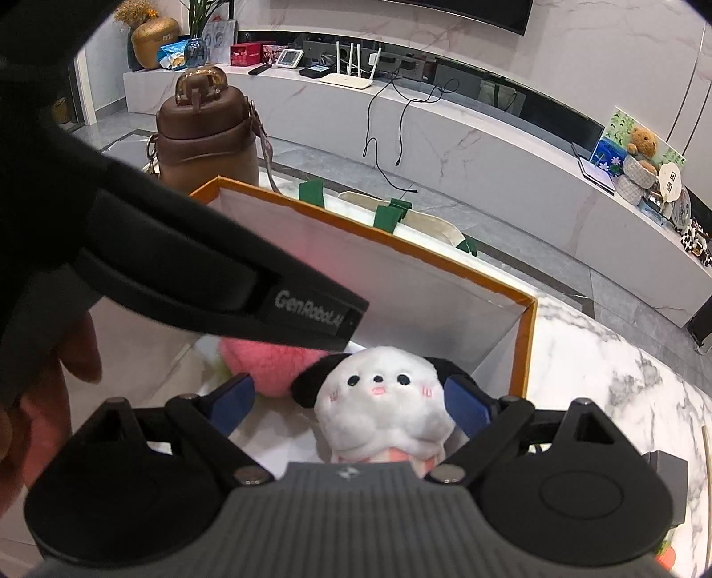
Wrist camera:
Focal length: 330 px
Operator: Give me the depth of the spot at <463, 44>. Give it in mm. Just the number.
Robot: 968
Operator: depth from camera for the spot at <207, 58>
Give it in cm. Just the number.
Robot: 135.0
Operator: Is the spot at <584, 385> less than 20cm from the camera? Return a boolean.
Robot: False
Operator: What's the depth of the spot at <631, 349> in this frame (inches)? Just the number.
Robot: 11.9
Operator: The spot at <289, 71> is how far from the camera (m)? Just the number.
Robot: 1.237
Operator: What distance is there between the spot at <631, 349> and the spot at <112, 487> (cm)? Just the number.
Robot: 47.4
